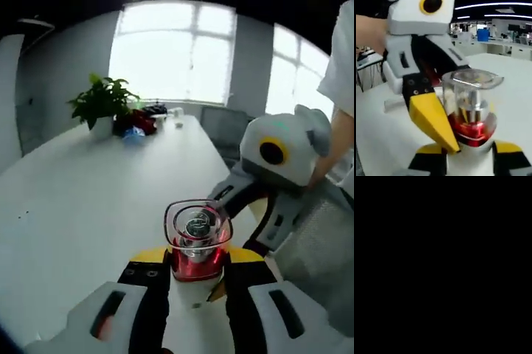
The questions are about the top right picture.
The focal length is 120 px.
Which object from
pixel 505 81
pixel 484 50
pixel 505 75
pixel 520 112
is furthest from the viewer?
pixel 484 50

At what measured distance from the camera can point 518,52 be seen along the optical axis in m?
1.84

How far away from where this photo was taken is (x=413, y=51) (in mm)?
134

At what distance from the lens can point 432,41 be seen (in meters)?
0.13

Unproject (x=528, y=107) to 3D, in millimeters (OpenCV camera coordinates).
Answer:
(242, 58, 272)

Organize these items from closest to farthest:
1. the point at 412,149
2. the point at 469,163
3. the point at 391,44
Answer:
1. the point at 469,163
2. the point at 391,44
3. the point at 412,149

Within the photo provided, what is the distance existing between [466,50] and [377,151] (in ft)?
9.44

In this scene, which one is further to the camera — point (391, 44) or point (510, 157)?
point (391, 44)

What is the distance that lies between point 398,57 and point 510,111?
294 millimetres

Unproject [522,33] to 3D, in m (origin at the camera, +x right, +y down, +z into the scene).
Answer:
(2.985, -2.256, 3.572)

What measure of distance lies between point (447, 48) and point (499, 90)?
0.32m

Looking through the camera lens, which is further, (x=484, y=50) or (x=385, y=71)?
(x=484, y=50)

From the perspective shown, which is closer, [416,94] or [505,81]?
[416,94]

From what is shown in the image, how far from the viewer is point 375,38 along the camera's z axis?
138 millimetres

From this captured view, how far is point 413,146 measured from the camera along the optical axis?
21.9 cm

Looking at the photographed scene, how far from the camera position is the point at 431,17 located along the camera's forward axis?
114 mm

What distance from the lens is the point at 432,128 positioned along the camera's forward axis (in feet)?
0.25

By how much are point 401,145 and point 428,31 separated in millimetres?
222

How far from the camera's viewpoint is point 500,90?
1.255 ft

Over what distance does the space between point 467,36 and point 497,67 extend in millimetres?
2631

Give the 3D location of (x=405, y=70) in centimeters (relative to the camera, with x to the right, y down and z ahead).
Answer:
(-3.3, -1.5, 9.5)

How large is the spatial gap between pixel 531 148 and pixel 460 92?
0.21 meters

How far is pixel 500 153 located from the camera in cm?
7.3
